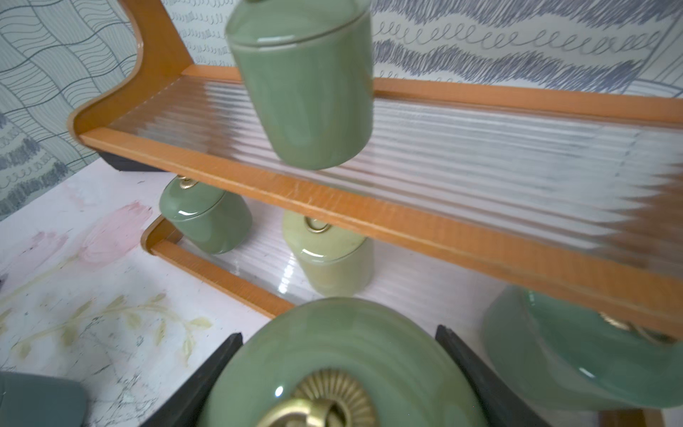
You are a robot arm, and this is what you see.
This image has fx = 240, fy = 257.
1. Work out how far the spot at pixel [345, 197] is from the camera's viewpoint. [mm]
Looks like 137 mm.
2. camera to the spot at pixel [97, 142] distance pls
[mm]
Maybe 218 mm.
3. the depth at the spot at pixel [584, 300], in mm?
The depth is 94 mm.
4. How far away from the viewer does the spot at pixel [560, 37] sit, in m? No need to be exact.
Looks like 0.23 m.
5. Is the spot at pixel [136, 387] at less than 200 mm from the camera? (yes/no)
No
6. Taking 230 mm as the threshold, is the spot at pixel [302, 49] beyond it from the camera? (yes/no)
No
